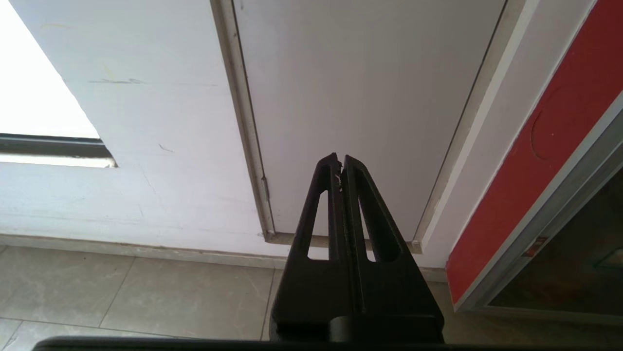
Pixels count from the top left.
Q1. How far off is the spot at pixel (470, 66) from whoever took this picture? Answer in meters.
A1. 0.650

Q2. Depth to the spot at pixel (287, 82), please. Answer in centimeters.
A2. 71.9

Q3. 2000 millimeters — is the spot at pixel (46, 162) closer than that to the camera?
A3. yep

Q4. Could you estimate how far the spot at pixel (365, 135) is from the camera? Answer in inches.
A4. 31.7

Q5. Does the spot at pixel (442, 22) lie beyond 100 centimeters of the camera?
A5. nope

